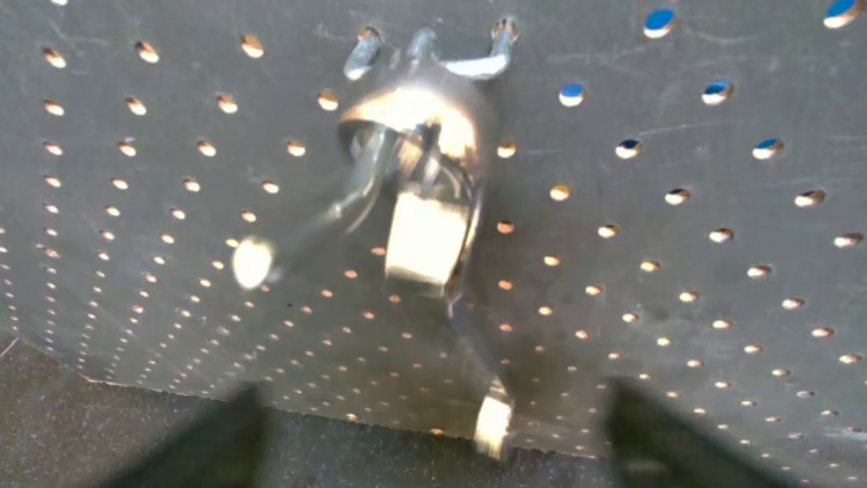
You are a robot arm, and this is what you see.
Would the pegboard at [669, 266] remain out ahead of the end effector after it moves 5.1 cm forward?
1) Yes
2) No
2)

alignment move for the pegboard?
1) right: 6 cm and up: 2 cm
2) left: 6 cm and up: 2 cm
1)

